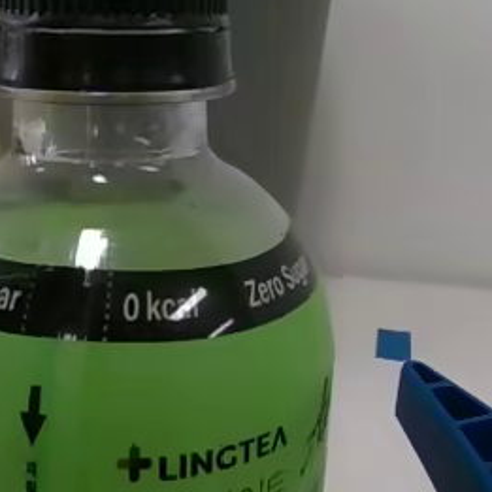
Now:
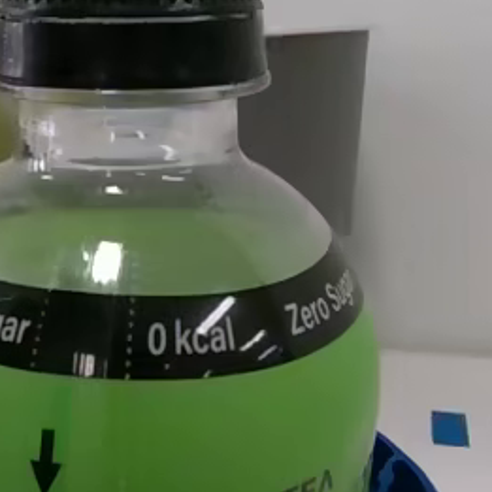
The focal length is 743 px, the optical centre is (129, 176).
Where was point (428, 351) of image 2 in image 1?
[381, 277]
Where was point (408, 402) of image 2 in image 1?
[355, 320]
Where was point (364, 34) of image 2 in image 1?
out of view
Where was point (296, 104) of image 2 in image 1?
out of view
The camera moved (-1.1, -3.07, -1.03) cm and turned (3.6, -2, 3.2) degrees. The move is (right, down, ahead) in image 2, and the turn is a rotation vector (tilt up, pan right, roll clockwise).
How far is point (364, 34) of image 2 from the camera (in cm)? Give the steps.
Match in image 1: out of view, so can't triangulate
Estimated depth ≈ 36.6 cm
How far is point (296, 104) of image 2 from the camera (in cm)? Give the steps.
Match in image 1: out of view, so can't triangulate
Estimated depth ≈ 34.1 cm
